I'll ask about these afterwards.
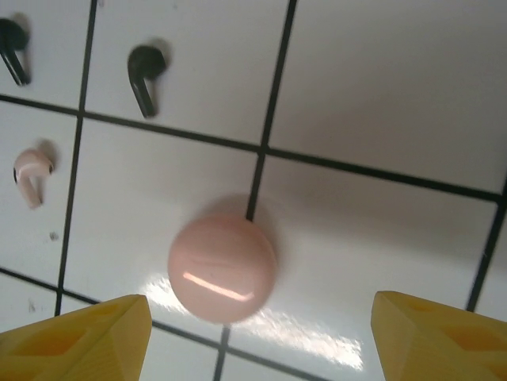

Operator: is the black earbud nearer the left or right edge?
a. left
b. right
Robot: a
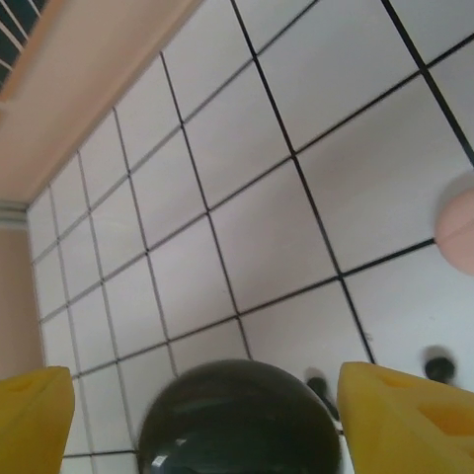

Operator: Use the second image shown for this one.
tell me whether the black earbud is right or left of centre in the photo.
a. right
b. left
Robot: a
